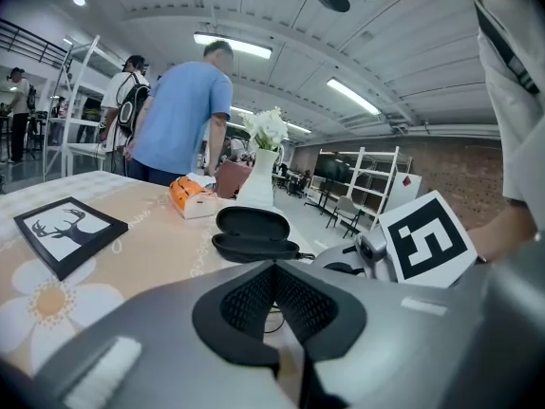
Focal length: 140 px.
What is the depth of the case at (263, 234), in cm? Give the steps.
Real size ~ 15.3 cm
Edge pixels: (218, 234), (289, 234)
Apparent size = 289 - 218 = 71 px
Distance from the camera = focal length * real size / apparent size = 140 * 15.3 / 71 = 30.2 cm
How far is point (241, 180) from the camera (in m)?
2.178
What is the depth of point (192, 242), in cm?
24.7
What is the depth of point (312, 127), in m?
4.970
